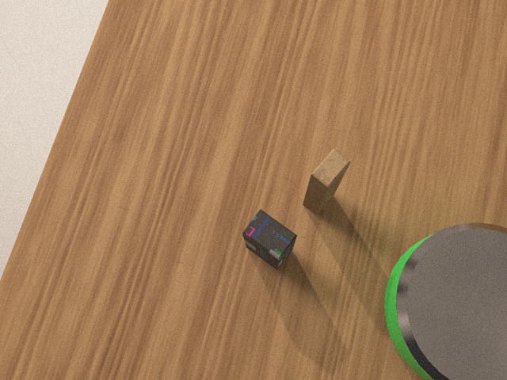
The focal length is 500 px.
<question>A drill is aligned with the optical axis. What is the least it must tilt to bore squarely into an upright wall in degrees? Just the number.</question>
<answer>75</answer>
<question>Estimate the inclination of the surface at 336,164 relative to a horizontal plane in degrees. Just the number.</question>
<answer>0</answer>
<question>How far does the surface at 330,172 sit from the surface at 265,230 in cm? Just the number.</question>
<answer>4</answer>
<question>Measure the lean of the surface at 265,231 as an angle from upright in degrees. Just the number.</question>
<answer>90</answer>
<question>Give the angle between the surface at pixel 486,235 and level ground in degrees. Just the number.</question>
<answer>0</answer>
